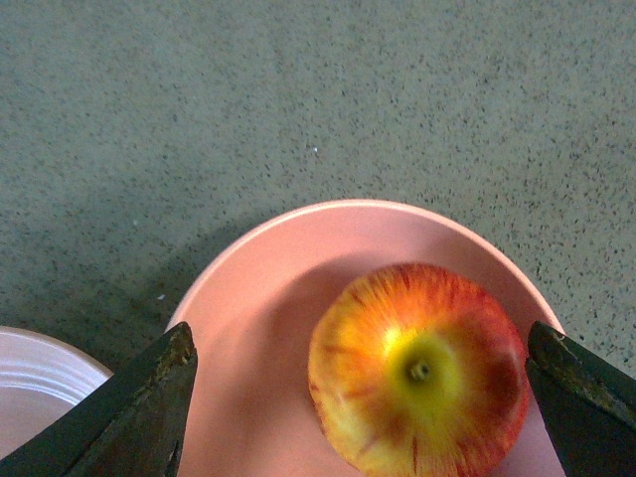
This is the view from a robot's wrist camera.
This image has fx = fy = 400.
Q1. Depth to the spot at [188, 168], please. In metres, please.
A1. 0.215 metres

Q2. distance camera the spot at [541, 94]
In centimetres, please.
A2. 24.1 centimetres

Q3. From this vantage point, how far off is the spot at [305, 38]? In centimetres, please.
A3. 25.9 centimetres

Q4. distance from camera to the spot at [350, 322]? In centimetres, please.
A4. 11.5 centimetres

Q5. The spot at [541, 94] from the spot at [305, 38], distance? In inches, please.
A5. 6.0 inches

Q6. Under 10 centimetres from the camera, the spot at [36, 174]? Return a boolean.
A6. false

